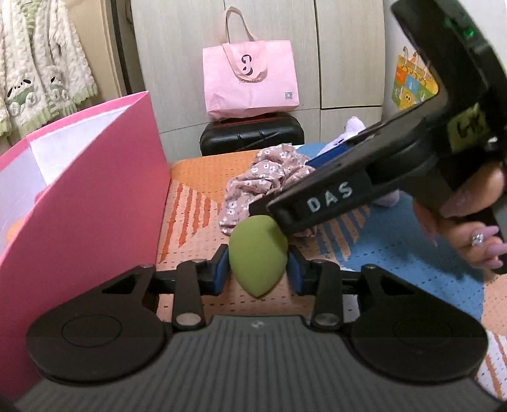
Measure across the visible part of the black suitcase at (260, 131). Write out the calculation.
Actual size ≈ 34.6 cm
Edge pixels: (200, 139), (301, 127)
Apparent size = √((301 − 200)² + (139 − 127)²) = 102 px
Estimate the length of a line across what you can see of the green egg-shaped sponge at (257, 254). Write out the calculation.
Actual size ≈ 4.4 cm
Edge pixels: (237, 225), (277, 281)
Apparent size = √((277 − 237)² + (281 − 225)²) = 69 px
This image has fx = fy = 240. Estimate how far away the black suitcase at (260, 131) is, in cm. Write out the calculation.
Depth = focal length × actual size ÷ apparent size = 240 × 34.6 ÷ 102 = 81.4 cm
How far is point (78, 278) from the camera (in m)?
0.073
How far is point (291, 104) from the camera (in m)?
0.756
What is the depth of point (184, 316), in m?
0.061
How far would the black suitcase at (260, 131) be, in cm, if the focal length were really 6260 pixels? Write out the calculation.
Depth = focal length × actual size ÷ apparent size = 6260 × 34.6 ÷ 102 = 2123.5 cm
